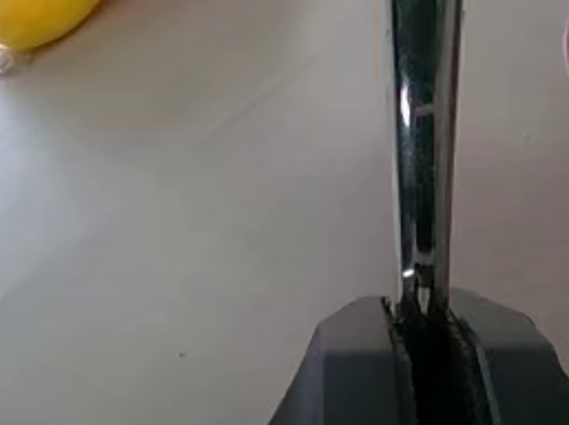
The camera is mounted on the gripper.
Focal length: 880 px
Question: How far from the camera would you say the spot at pixel 71,357 is? (Unit: centimeters)
Answer: 23.0 centimeters

Question: Depth estimate for the spot at pixel 7,16, please. (Unit: centimeters)
Answer: 43.7 centimeters

Question: Looking from the camera, how much further away is the spot at pixel 218,142 than the spot at pixel 182,341? (Unit: centimeters)
Answer: 8.2 centimeters

Question: Let me know the depth of the spot at pixel 25,209. (Unit: centimeters)
Answer: 31.3 centimeters

Question: What's the distance to the spot at pixel 386,304 from the camera position? (Unit: centimeters)
Answer: 8.8 centimeters

